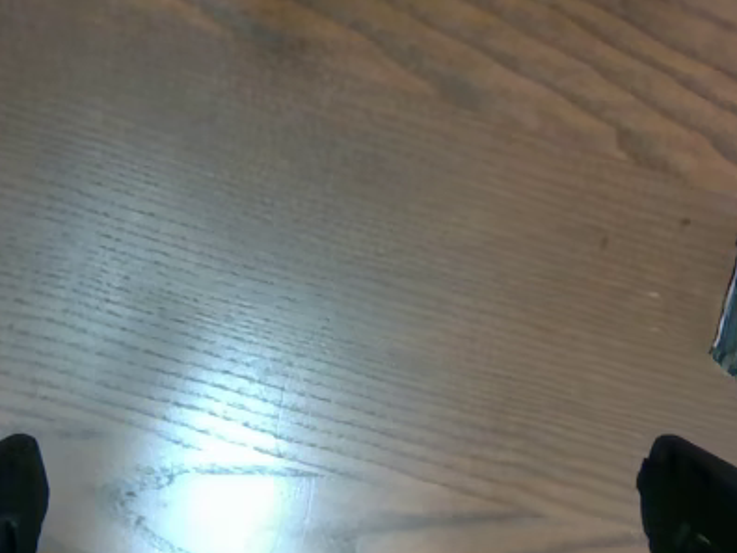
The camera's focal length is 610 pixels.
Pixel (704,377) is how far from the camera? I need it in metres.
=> 0.307 metres
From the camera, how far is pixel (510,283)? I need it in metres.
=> 0.275 metres
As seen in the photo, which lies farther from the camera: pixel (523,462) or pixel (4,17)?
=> Pixel (523,462)
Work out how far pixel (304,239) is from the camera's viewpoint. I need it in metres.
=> 0.255 metres
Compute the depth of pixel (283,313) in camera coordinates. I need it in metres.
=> 0.265 metres
